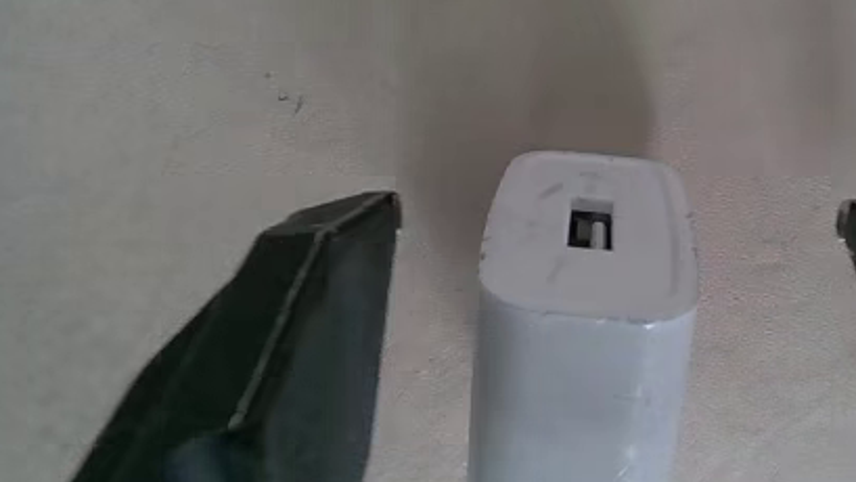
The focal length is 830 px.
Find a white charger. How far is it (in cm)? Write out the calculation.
Location: (589, 263)
Endpoints: (473, 380), (682, 392)
Size in the image = sqrt((682 - 473)^2 + (392 - 380)^2) = 209 px
True size: about 2.2 cm
Depth = focal length * true size / size in the image = 830 * 2.2 / 209 = 8.7 cm
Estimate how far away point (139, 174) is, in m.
0.127
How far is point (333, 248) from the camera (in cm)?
8.1
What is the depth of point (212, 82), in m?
0.122
